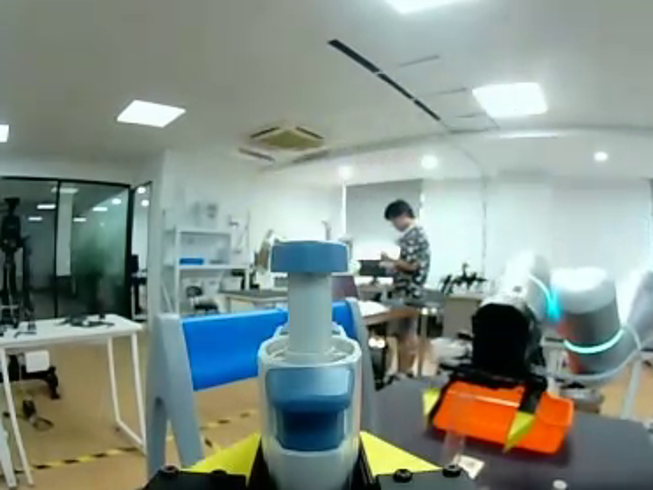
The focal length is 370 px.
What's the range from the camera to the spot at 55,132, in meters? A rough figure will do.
3.48 m.
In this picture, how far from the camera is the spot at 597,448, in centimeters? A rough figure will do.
It's 50 cm away.
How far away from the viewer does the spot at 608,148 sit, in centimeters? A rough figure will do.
Around 324 cm.
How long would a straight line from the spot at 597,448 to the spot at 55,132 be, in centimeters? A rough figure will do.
Roughly 514 cm in a straight line.
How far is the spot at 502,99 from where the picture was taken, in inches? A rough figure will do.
Close to 114 in.
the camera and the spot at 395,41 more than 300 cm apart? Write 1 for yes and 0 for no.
0
